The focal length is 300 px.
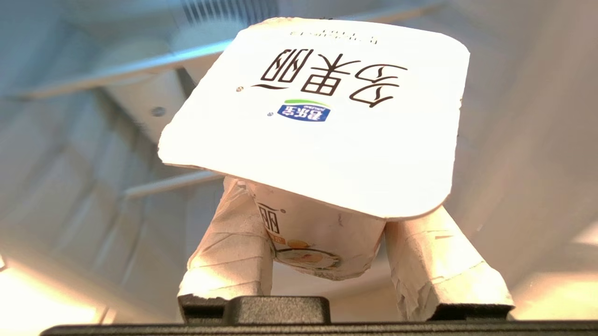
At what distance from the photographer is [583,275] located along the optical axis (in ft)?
1.331

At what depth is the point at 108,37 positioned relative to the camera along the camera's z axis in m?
0.330

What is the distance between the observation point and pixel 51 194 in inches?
9.34

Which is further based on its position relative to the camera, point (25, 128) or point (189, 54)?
point (189, 54)

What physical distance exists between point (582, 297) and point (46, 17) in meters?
0.667

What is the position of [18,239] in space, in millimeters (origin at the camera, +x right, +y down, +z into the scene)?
(-200, 50, 217)

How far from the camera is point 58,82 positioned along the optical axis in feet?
0.853

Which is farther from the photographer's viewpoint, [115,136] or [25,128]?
[115,136]

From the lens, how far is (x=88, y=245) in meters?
0.268

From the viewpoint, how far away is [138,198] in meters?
0.340

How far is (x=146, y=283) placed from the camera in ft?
1.088

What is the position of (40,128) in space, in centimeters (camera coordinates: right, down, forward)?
(-20.0, -3.2, 23.5)

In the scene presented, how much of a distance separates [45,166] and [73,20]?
0.156m

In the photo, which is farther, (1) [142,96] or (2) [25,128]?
(1) [142,96]

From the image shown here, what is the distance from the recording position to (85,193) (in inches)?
10.65

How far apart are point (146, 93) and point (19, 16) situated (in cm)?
10.8

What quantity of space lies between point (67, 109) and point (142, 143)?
105 mm

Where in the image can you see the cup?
(322, 140)
